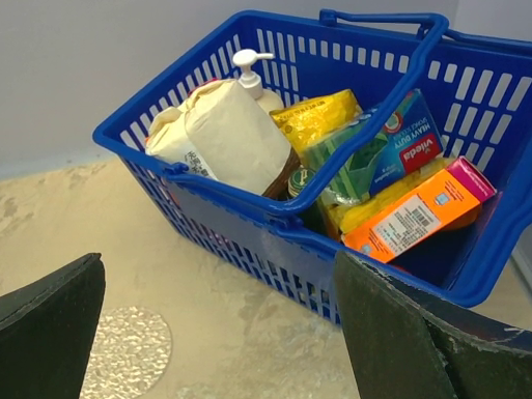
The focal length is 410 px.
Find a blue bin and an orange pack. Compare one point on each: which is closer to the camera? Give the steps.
Blue bin: pixel (480, 85), depth ≈ 40.5 cm
Orange pack: pixel (457, 189), depth ≈ 34.7 cm
Comparison: 34.7 < 40.5
Closer to the camera: orange pack
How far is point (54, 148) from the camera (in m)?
0.757
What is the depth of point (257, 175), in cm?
38.8
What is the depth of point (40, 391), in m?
0.097
